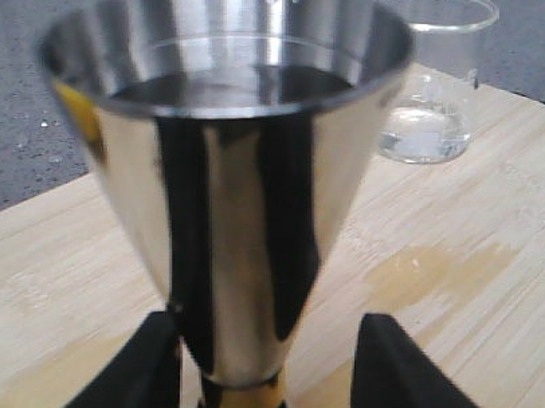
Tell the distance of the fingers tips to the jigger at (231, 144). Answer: 6 cm.
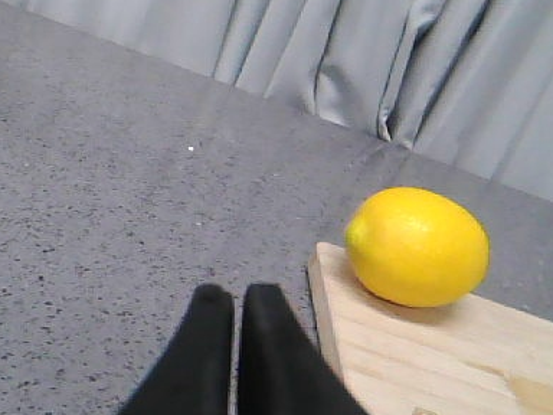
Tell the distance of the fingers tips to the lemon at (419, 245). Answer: 26 cm.
